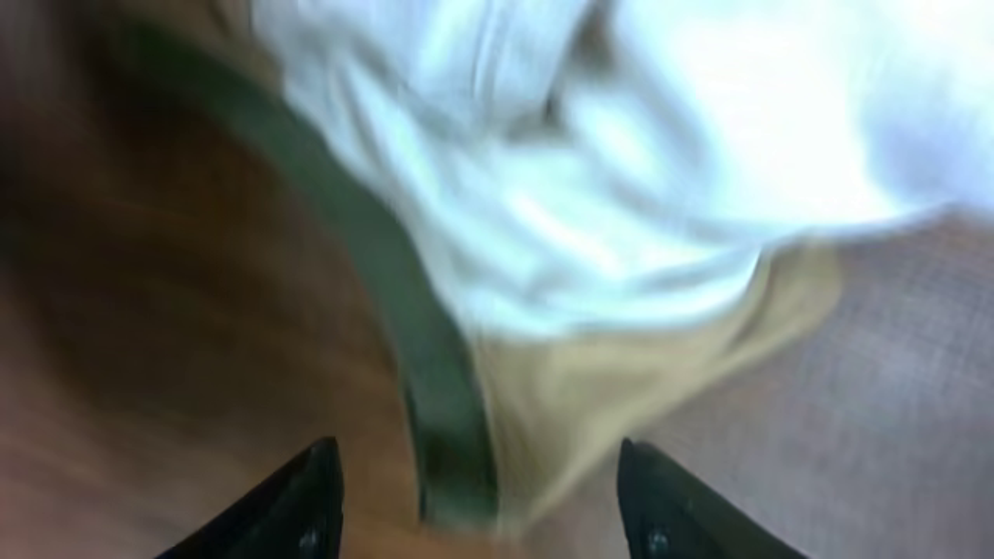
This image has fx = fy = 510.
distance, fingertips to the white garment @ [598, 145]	8 cm
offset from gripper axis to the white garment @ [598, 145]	right 3 cm and up 5 cm
